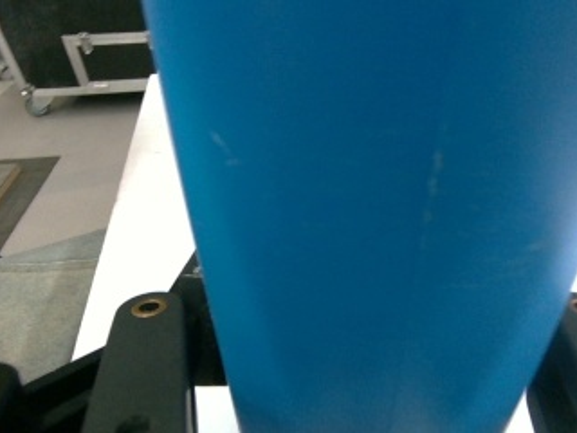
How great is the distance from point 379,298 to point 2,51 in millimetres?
2147

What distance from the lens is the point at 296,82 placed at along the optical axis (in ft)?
0.119

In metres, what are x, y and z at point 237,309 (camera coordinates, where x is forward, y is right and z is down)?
(0.055, -0.007, 0.013)

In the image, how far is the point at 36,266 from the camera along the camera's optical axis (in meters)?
0.357

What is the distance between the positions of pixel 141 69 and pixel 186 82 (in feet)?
6.586

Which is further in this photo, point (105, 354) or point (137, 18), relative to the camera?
point (137, 18)

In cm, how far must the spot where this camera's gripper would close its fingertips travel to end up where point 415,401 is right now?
5.8

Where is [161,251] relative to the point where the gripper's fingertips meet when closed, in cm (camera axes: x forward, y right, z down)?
(12.9, -9.0, 1.5)

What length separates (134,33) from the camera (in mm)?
1716

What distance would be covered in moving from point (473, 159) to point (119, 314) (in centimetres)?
6.7

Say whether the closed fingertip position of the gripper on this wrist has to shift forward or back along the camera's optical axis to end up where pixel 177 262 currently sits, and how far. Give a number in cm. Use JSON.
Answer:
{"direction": "forward", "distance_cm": 12.2}

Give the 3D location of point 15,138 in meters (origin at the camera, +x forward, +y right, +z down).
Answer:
(1.709, -1.160, -0.334)

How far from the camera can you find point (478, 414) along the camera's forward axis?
6.4cm

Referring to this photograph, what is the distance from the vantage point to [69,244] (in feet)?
1.276

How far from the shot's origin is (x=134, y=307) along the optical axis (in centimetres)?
7.9

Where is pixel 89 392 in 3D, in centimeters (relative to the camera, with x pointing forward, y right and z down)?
(7.2, -3.6, 3.2)

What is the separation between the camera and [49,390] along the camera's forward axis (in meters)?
0.067

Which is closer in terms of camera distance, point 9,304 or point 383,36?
point 383,36

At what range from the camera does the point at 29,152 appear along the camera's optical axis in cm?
161.0

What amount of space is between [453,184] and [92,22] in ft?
6.549

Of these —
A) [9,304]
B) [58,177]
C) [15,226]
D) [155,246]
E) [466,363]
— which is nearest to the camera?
[466,363]

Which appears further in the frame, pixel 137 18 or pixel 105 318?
pixel 137 18

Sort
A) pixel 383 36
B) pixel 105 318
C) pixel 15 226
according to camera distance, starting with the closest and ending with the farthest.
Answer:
pixel 383 36, pixel 105 318, pixel 15 226

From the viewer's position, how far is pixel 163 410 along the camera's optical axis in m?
0.054

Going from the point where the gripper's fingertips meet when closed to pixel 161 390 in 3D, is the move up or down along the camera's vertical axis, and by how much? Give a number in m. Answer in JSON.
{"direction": "down", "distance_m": 0.019}

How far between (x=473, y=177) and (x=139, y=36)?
197.4 centimetres

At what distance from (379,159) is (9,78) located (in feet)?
9.209
